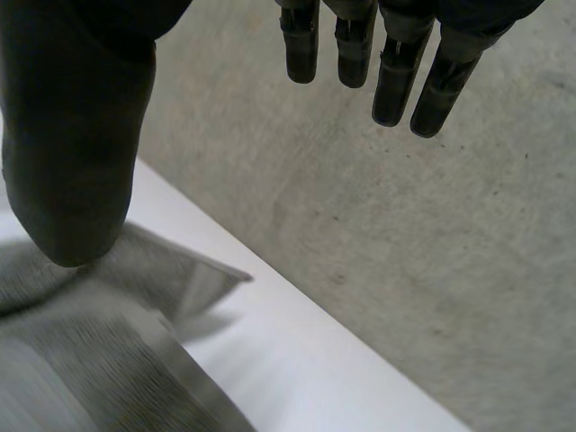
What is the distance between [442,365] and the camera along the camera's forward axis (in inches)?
25.67

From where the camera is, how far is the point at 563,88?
0.56 metres

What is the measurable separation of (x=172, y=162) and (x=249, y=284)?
1.261 ft

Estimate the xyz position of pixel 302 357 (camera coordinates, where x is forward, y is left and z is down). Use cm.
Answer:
(53.2, -2.7, 21.8)

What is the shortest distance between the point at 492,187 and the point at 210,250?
52.0 centimetres

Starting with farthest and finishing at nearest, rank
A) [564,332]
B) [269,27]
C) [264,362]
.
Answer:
[269,27] > [564,332] > [264,362]

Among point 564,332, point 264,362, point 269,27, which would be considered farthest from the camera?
point 269,27

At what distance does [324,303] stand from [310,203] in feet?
0.68

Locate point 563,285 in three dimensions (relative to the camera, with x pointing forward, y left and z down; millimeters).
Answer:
(577, -459, 120)

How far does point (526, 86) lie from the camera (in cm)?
58.1

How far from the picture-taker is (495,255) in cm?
61.1

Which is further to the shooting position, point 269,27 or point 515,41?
point 269,27

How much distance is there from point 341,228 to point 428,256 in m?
0.17

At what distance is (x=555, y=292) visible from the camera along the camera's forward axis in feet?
1.91

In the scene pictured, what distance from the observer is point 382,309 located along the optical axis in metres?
0.69

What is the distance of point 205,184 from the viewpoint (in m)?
0.82

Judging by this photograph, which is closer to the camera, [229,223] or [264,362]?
[264,362]

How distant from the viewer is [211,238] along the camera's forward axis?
0.73m

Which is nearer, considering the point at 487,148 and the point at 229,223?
the point at 487,148

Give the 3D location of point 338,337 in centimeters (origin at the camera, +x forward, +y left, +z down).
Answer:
(65.8, -10.0, 23.0)

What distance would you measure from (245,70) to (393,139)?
1.165 ft

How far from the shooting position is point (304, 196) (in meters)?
0.73

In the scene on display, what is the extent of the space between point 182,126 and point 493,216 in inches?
26.70
